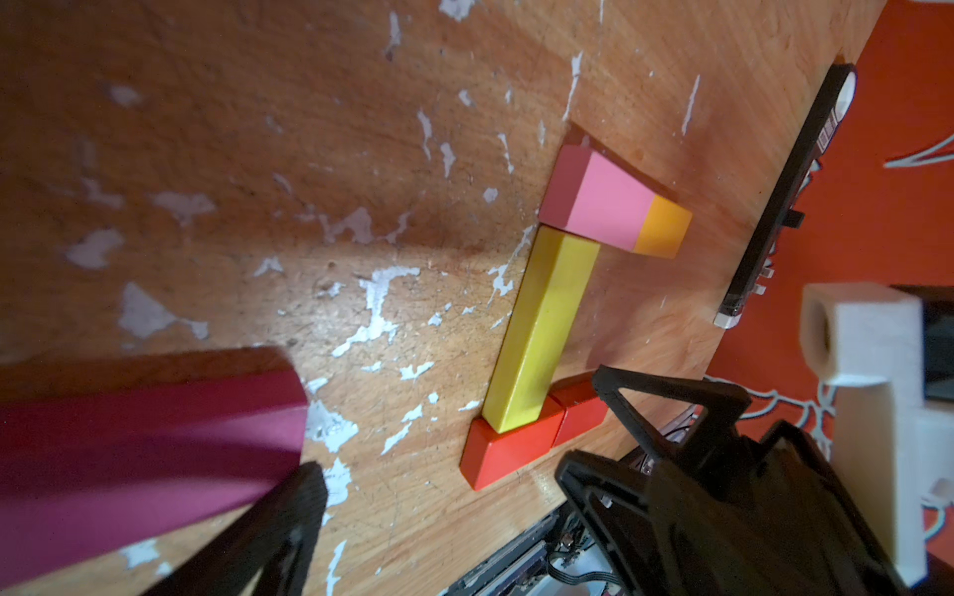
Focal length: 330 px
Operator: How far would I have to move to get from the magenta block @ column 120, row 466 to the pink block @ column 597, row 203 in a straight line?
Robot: 5.9 inches
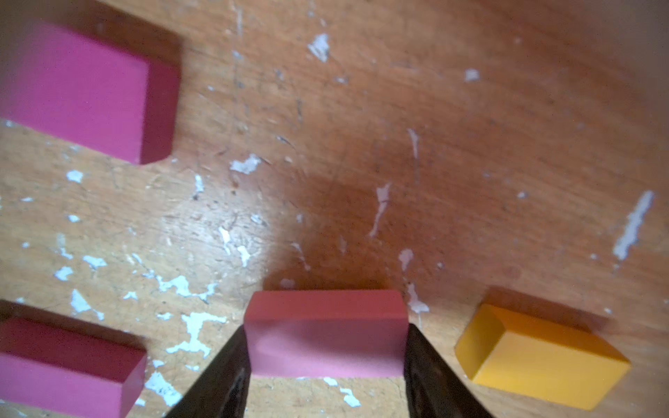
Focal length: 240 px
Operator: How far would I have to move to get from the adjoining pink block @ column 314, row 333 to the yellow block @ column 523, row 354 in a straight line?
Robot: 3.5 inches
